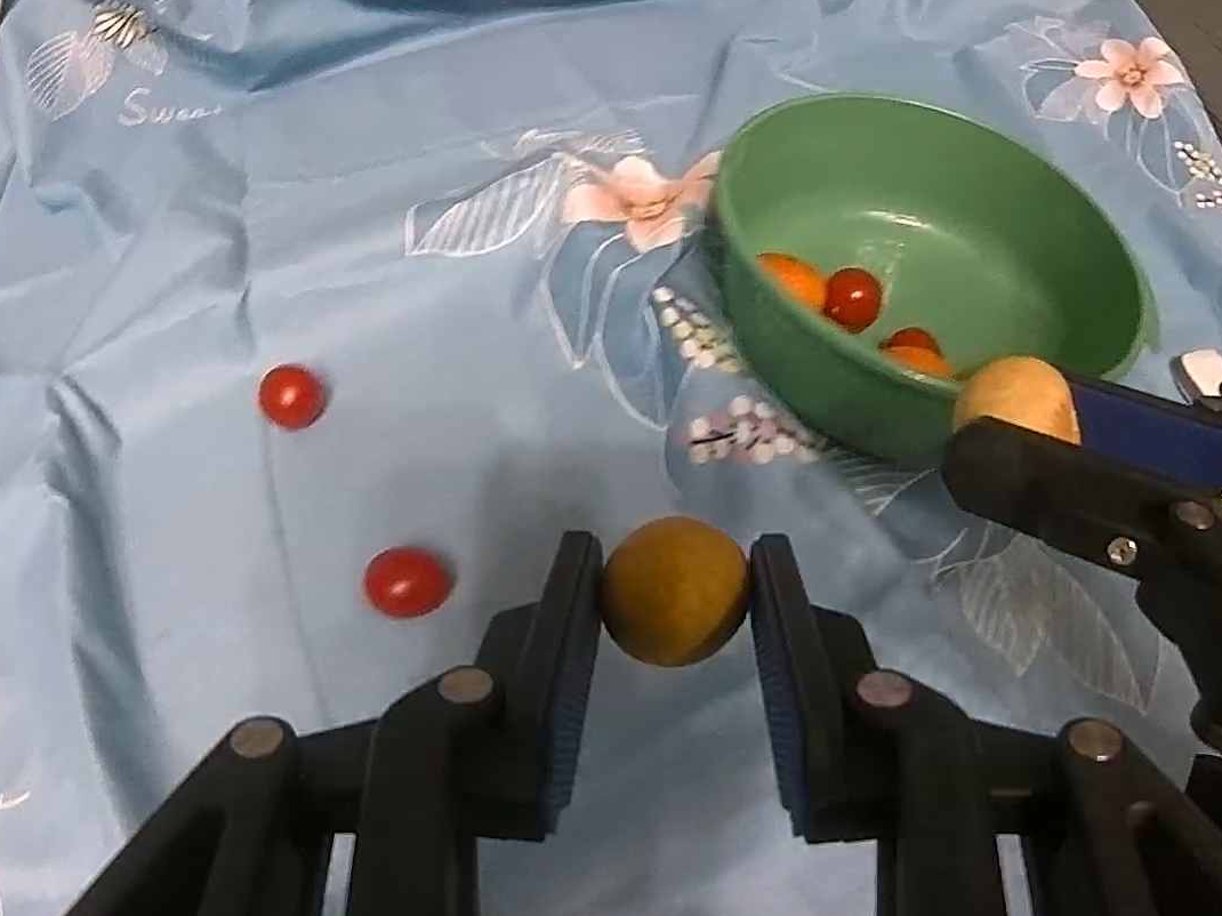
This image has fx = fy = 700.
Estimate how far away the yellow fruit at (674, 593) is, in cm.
11.2
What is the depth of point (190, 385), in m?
0.261
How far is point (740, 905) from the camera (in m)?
0.169
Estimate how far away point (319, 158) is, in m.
0.376
